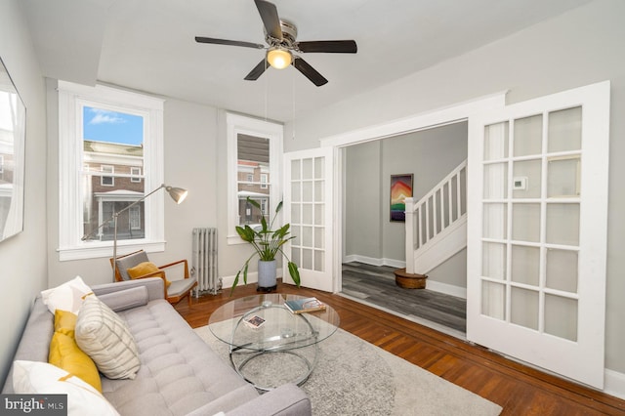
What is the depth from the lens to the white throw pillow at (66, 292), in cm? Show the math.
Edge pixels: (47, 308), (91, 289)
Physical span across the view: about 33.1 cm
Span in pixels = sqrt((91 - 47)^2 + (308 - 289)^2) = 48 px
Focal length: about 280 px
Distance = focal length * physical span / span in pixels = 280 * 33.1 / 48 = 193.1 cm
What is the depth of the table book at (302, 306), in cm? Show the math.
Edge pixels: (286, 307), (324, 304)
Physical span across the view: about 34.7 cm
Span in pixels = sqrt((324 - 286)^2 + (307 - 304)^2) = 38 px
Distance = focal length * physical span / span in pixels = 280 * 34.7 / 38 = 255.7 cm
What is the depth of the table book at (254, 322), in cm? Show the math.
Edge pixels: (244, 320), (265, 320)
Physical span across the view: about 18.1 cm
Span in pixels = 265 - 244 = 21 px
Distance = focal length * physical span / span in pixels = 280 * 18.1 / 21 = 241.3 cm
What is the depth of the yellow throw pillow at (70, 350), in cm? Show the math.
Edge pixels: (67, 311), (99, 392)
Physical span across the view: about 41.2 cm
Span in pixels = sqrt((99 - 67)^2 + (392 - 311)^2) = 87 px
Distance = focal length * physical span / span in pixels = 280 * 41.2 / 87 = 132.6 cm
